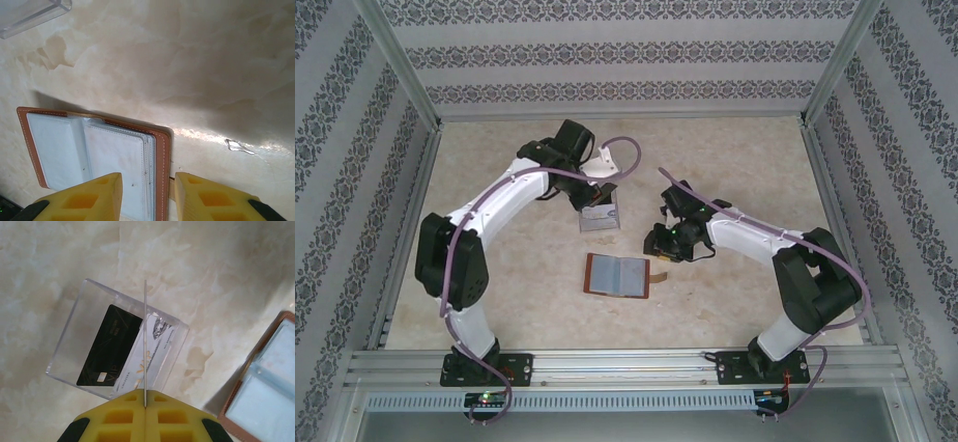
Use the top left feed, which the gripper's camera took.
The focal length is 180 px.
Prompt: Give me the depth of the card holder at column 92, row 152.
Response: 16.1 centimeters

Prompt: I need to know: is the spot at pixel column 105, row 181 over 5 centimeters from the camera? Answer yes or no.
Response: yes

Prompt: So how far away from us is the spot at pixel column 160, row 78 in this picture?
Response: 11.8 centimeters

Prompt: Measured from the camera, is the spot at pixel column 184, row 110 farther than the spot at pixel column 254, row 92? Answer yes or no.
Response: yes

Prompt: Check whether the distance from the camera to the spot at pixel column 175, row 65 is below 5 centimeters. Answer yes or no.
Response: no

